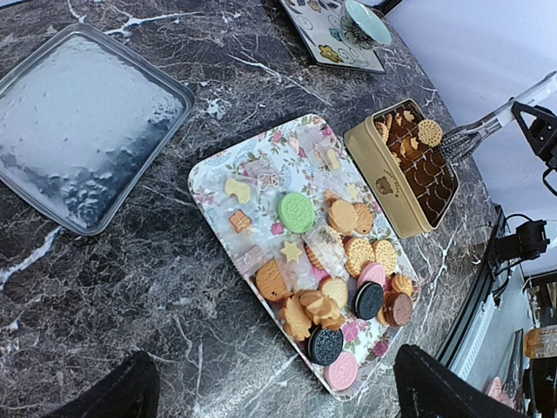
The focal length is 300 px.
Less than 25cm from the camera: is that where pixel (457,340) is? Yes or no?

no

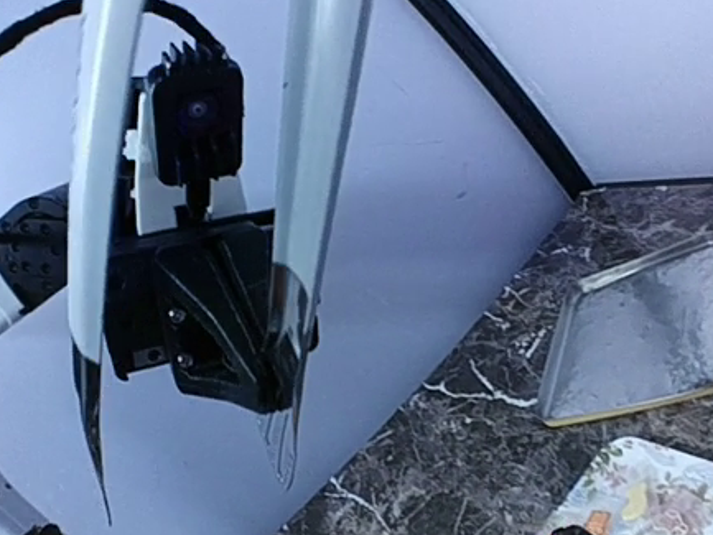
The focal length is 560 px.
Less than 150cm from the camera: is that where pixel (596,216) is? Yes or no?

yes

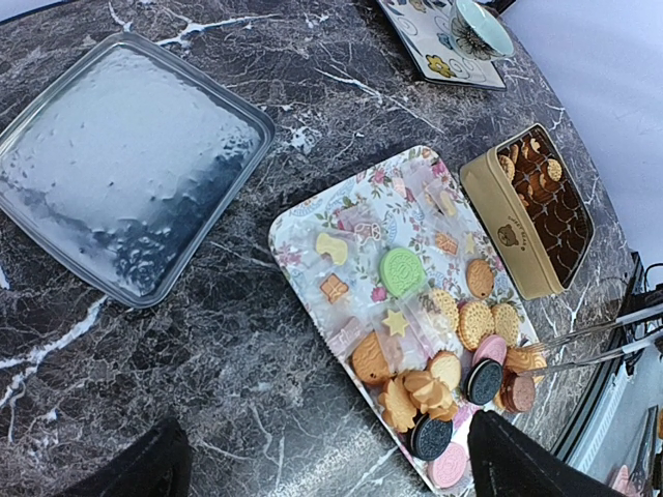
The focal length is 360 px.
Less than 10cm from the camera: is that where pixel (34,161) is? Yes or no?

no

